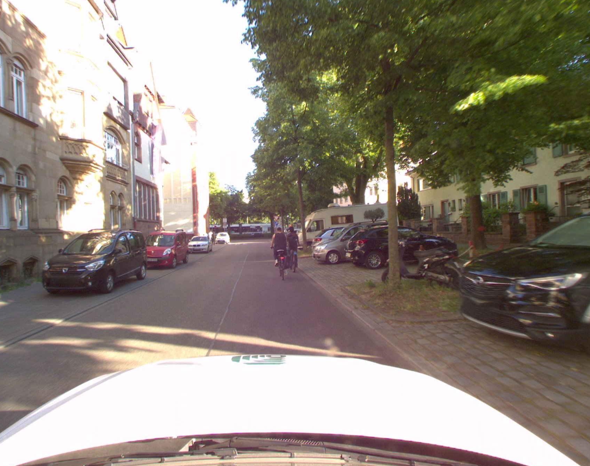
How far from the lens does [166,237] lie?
18.8 metres

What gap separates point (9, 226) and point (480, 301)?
12176 mm

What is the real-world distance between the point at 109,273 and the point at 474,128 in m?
9.35

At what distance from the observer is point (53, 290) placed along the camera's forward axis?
7.91 m

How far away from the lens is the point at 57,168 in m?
11.8

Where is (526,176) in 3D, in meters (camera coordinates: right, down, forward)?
(13.69, -3.37, 22.19)

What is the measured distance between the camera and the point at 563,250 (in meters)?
4.45

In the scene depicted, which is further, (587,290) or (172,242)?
(172,242)

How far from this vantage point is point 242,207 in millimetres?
63466

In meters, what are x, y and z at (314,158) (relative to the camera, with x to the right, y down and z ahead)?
(0.93, -4.08, 18.80)

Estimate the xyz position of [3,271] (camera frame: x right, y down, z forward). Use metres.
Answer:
(-8.61, 1.12, 8.95)

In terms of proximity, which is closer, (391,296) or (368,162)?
(391,296)

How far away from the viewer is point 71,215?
42.1 ft

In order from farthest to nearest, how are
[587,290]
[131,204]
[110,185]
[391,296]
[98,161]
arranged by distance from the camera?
[131,204]
[110,185]
[98,161]
[391,296]
[587,290]

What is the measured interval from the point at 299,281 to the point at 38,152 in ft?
32.9

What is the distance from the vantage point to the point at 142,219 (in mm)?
21770

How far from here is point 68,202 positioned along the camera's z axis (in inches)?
501

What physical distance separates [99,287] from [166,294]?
1.87 meters

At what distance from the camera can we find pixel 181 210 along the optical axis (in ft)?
140

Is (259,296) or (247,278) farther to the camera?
(247,278)

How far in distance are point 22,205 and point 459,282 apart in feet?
42.0

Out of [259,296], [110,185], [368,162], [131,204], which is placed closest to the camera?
[259,296]

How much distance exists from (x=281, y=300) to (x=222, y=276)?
4592 millimetres
